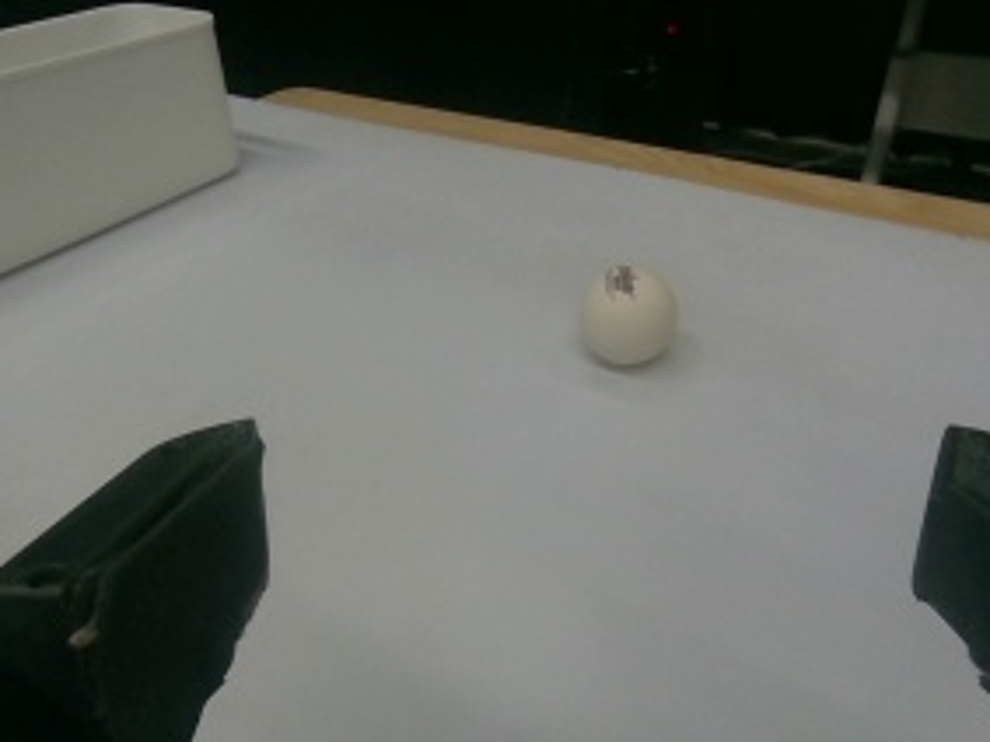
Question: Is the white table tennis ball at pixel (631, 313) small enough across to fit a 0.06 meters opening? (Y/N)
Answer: Y.

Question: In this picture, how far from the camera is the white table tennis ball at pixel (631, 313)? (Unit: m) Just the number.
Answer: 0.297

